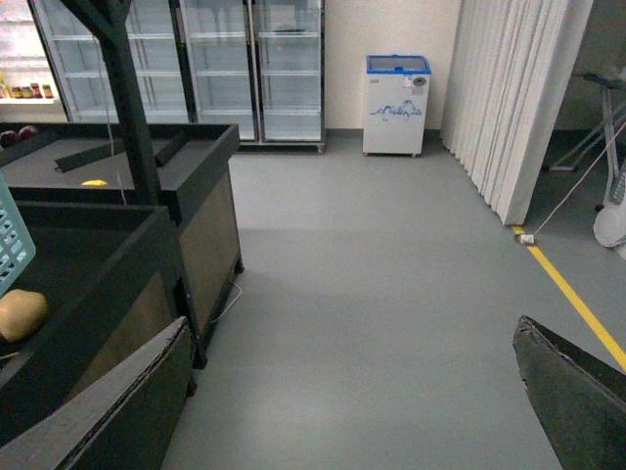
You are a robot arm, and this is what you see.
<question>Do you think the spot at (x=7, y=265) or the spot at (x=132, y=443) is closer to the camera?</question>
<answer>the spot at (x=132, y=443)</answer>
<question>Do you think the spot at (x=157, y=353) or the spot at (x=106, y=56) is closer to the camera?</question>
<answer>the spot at (x=157, y=353)</answer>
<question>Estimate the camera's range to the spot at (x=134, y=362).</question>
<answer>about 81 millimetres</answer>
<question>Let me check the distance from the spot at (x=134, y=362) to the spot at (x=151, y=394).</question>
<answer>about 8 millimetres</answer>
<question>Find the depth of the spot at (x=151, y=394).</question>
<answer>about 78 millimetres</answer>
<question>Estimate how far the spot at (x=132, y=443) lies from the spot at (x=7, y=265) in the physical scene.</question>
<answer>about 651 millimetres</answer>
